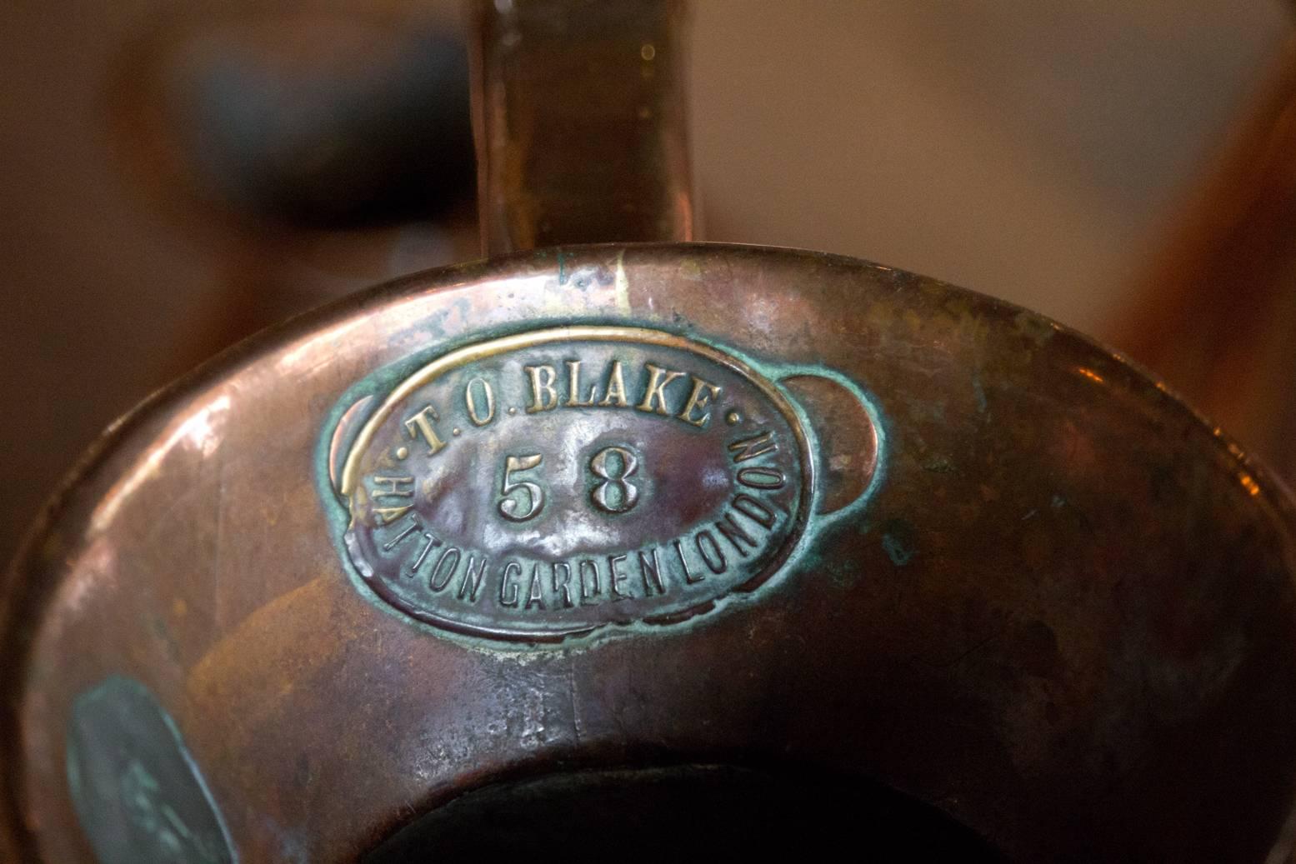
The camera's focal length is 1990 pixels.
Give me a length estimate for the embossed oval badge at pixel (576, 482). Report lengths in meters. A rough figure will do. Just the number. 0.05
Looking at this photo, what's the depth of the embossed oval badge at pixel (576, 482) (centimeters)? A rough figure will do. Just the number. 19
